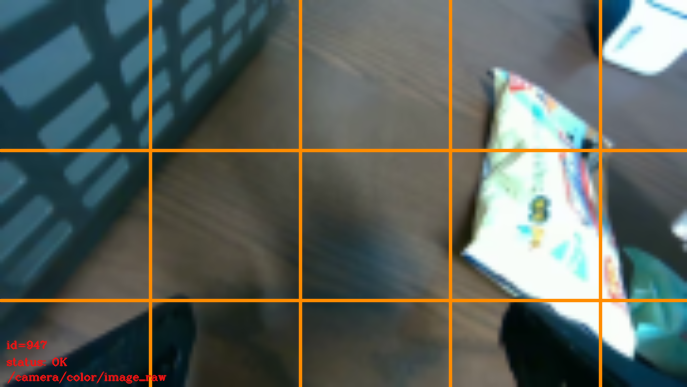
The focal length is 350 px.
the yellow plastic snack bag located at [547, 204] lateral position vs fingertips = Right by 12.7 cm
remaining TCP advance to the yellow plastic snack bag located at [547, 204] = 12.1 cm
